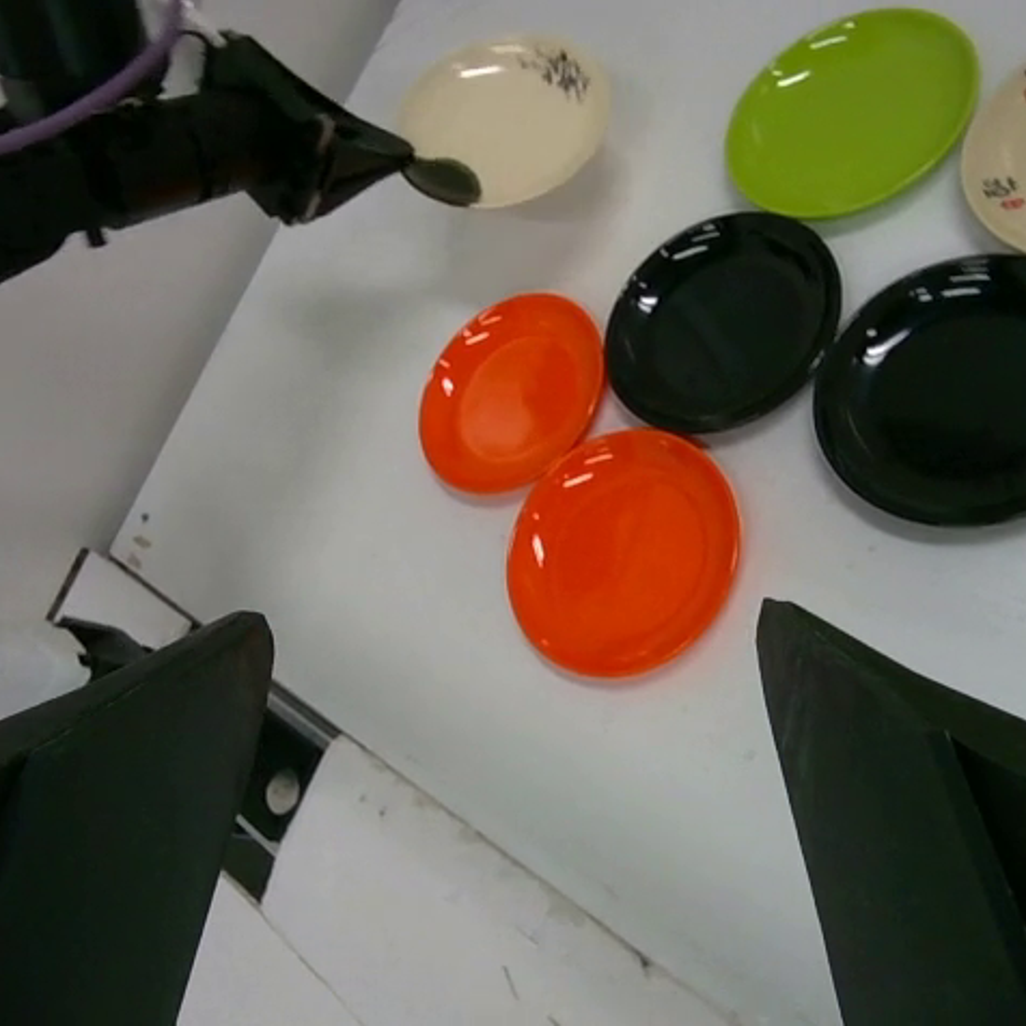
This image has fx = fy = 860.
(1) Is the left half of the image free of the black plate at 981,384?
Solution: yes
(2) Which side of the frame, right or left, holds the black plate at 981,384?
Solution: right
